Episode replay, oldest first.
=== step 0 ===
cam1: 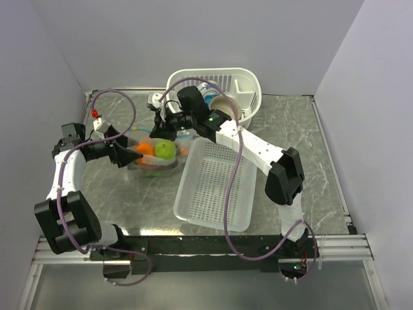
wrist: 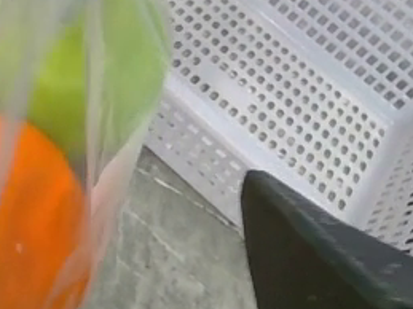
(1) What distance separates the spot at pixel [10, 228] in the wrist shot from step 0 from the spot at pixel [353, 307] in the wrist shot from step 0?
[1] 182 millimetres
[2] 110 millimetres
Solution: [2] 110 millimetres
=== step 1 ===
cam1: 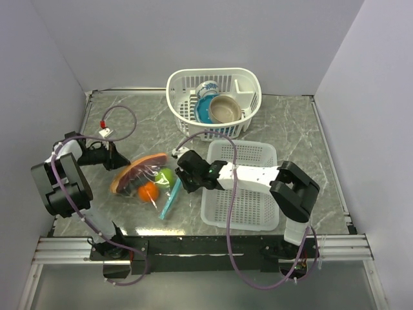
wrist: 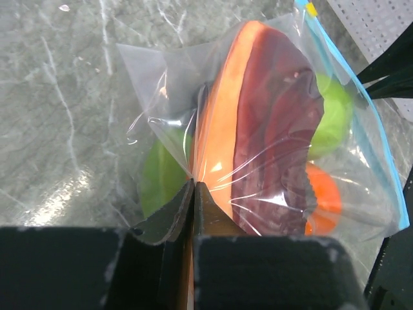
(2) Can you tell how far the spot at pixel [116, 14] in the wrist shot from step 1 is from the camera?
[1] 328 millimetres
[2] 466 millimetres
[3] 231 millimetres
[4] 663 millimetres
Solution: [3] 231 millimetres
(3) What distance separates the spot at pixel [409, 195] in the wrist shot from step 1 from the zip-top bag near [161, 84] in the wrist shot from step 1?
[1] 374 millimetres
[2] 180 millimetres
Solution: [1] 374 millimetres
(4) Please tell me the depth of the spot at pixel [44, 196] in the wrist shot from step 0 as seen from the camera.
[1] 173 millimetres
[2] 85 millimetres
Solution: [1] 173 millimetres
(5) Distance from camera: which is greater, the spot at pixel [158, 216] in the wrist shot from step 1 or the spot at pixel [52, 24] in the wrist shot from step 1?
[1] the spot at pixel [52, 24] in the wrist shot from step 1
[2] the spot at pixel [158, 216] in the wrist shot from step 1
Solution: [1] the spot at pixel [52, 24] in the wrist shot from step 1
